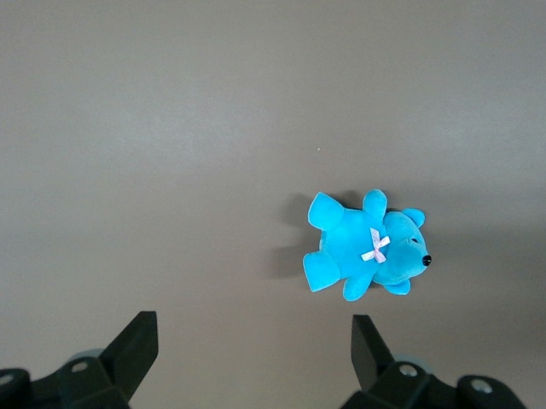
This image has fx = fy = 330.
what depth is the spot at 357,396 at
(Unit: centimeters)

About 8.6cm.

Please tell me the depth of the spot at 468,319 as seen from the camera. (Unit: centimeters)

About 55.6cm.

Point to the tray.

I don't see any tray in this image.

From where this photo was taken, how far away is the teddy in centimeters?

About 50.6cm.

